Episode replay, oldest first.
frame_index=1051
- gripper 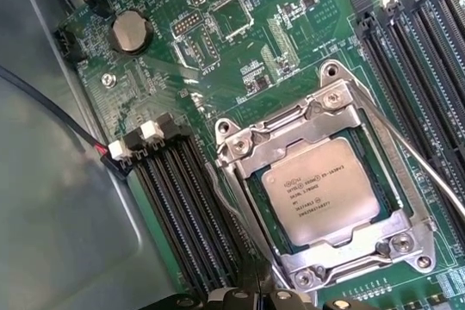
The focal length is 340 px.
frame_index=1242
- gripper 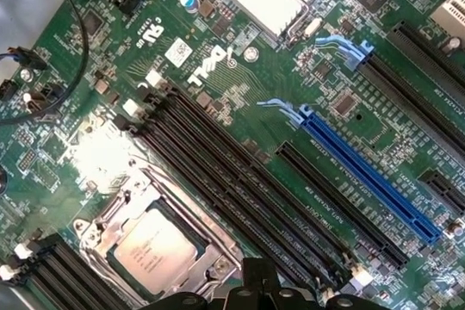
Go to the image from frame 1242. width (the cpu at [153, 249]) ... 0.04 m.
